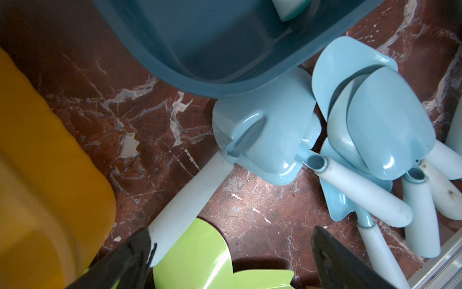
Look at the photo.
1. Verify: TCP axis passes within 0.02 metres of the overturned blue shovel. (Y/N)
N.
2. The overturned blue shovel — how far ahead of the fingertips along the approach axis? Use a full sentence.
In the pointing direction, the distance still to close between the jaws and the overturned blue shovel is 0.049 metres.
